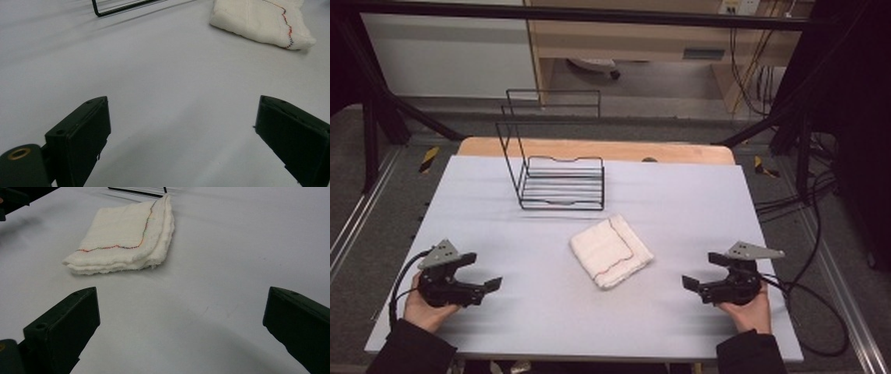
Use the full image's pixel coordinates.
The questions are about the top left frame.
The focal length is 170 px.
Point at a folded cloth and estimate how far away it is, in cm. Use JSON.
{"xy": [261, 21], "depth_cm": 23.2}
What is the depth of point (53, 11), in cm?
21.5
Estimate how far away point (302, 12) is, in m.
0.30
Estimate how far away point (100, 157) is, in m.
0.12
